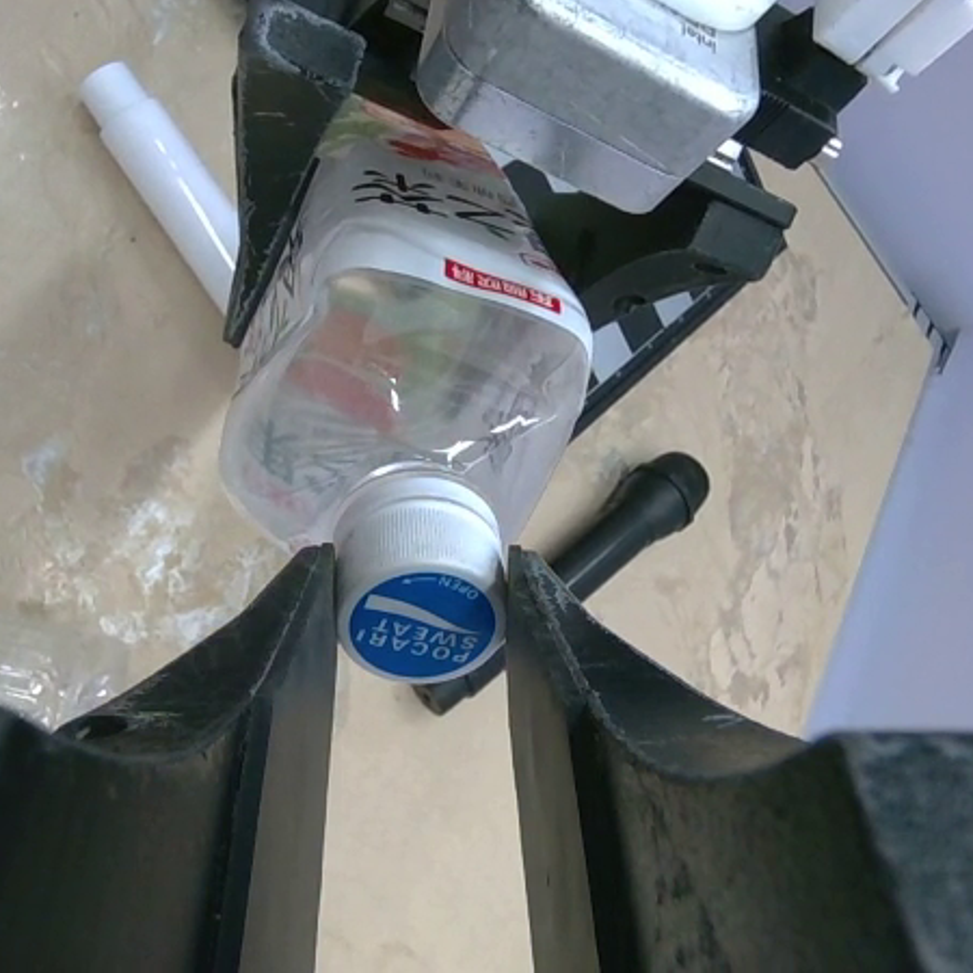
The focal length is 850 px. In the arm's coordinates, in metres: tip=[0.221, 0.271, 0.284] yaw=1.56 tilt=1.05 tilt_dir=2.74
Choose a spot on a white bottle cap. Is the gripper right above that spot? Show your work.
White bottle cap: pixel (420, 552)
Spot straight below the gripper: (422, 569)
Gap right in the image: about -0.007 m
Gap up in the image: about 0.003 m
Image right, in the arm's axes = (cos(yaw), sin(yaw)) = (cos(1.56), sin(1.56)) = (0.011, 1.000)
Image up, in the arm's axes = (-sin(yaw), cos(yaw)) = (-1.000, 0.011)
Move = gap right * image right + gap up * image up = -0.007 * (0.011, 1.000) + 0.003 * (-1.000, 0.011) = (-0.003, -0.007) m
Goal = tip + move = (0.221, 0.271) + (-0.003, -0.007) = (0.218, 0.264) m
Length of the move = sqrt((-0.003)^2 + (-0.007)^2) = 0.008 m
Lined up (within 0.02 m)? 0.008 < 0.02, so yes
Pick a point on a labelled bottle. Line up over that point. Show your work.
Labelled bottle: pixel (416, 355)
Spot straight below the gripper: (422, 569)
Gap right in the image: about 0.010 m
Gap up in the image: about 0.041 m
Image right, in the arm's axes = (cos(yaw), sin(yaw)) = (cos(1.56), sin(1.56)) = (0.011, 1.000)
Image up, in the arm's axes = (-sin(yaw), cos(yaw)) = (-1.000, 0.011)
Move = gap right * image right + gap up * image up = 0.010 * (0.011, 1.000) + 0.041 * (-1.000, 0.011) = (-0.041, 0.010) m
Goal = tip + move = (0.221, 0.271) + (-0.041, 0.010) = (0.180, 0.281) m
Length of the move = sqrt((-0.041)^2 + 0.010^2) = 0.042 m
Lined up to begin with (within 0.02 m)? 0.042 >= 0.02, so no
